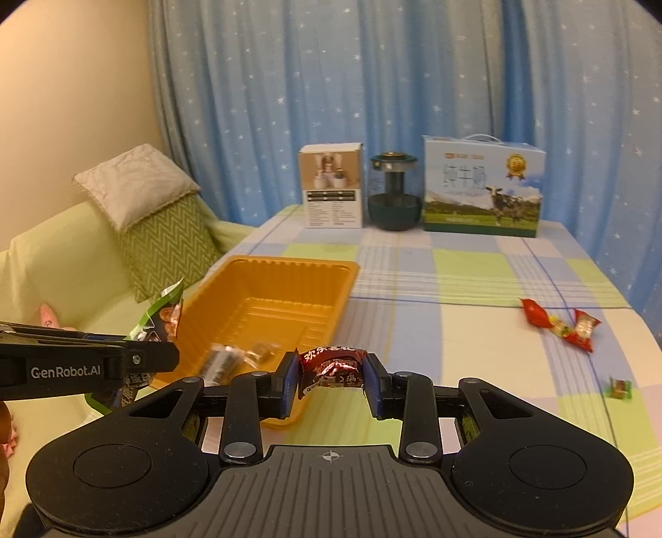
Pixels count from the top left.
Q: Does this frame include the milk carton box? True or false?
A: True
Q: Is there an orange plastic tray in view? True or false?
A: True
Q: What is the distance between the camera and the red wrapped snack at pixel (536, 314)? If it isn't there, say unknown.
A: 14.3 inches
